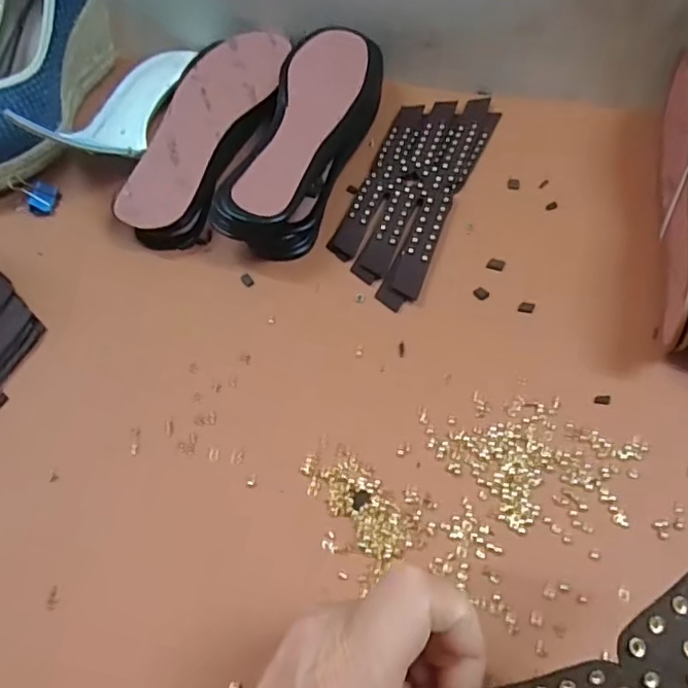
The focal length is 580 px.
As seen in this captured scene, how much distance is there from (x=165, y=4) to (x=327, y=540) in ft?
1.578

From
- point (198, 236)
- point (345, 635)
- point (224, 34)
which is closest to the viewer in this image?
point (345, 635)

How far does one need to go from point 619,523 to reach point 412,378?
13.5cm

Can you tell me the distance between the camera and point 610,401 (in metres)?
0.340

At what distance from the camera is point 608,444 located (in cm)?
32.5

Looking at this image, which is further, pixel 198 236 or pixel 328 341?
pixel 198 236

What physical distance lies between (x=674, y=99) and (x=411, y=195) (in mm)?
214

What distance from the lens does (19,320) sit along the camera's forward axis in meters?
0.384

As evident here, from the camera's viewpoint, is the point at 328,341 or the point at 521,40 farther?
the point at 521,40

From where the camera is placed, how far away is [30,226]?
43.8 cm

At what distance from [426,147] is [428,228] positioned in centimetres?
8.9

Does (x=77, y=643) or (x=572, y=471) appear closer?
(x=77, y=643)

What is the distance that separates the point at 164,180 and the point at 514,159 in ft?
0.887

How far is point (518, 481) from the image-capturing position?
0.314 meters

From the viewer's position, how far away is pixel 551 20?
18.17 inches

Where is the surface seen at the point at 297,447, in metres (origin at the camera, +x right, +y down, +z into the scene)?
(-0.027, 0.059, 0.331)

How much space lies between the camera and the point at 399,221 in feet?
1.362

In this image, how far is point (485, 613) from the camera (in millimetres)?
279

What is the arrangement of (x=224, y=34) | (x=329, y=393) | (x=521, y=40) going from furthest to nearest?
1. (x=224, y=34)
2. (x=521, y=40)
3. (x=329, y=393)

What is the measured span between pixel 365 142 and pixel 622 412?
0.286 m

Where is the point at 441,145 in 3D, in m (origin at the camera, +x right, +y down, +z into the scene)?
(0.077, -0.158, 0.459)

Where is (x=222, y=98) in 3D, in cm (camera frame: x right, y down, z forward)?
(-9.9, -20.1, 47.3)

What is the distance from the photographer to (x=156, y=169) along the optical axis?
424 mm
